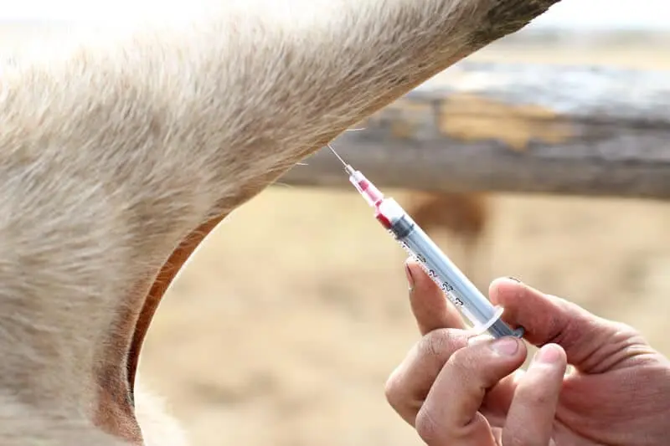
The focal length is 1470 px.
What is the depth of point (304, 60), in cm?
49.1
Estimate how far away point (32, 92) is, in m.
0.481
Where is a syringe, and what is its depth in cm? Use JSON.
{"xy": [432, 259], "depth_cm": 63.5}
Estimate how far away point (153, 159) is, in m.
0.482
